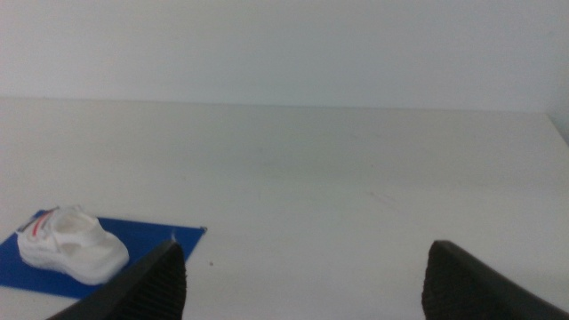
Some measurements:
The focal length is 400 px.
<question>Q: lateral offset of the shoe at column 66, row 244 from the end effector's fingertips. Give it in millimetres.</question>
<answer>left 194 millimeters</answer>
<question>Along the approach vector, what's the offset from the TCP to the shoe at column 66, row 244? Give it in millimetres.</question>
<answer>around 199 millimeters</answer>
